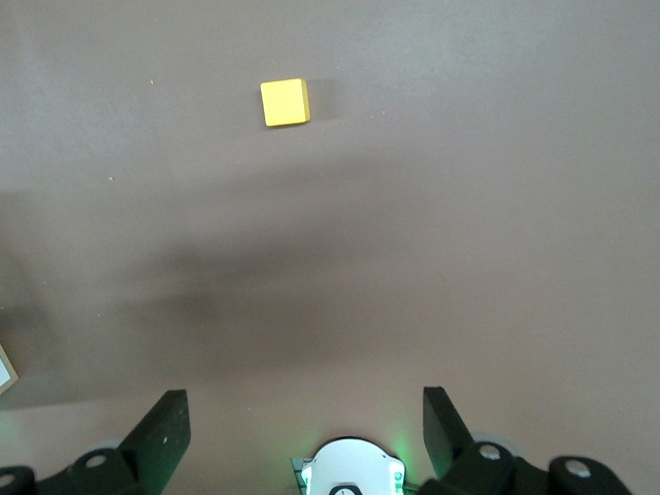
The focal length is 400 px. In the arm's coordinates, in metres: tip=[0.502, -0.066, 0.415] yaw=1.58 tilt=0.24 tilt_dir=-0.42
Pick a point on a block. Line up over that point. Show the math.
Block: at (286, 102)
Where the gripper would land: (352, 192)
Offset right in the image ~ -0.080 m
Offset up in the image ~ 0.119 m
Image right, in the arm's axes = (cos(yaw), sin(yaw)) = (cos(1.58), sin(1.58)) = (-0.009, 1.000)
Image up, in the arm's axes = (-sin(yaw), cos(yaw)) = (-1.000, -0.009)
Move = offset right * image right + offset up * image up = -0.080 * (-0.009, 1.000) + 0.119 * (-1.000, -0.009) = (-0.118, -0.081) m
Goal = tip + move = (0.502, -0.066) + (-0.118, -0.081) = (0.384, -0.147) m
Length of the move = sqrt((-0.118)**2 + (-0.081)**2) = 0.143 m
Lined up already (within 0.02 m)? 0.143 >= 0.02, so no
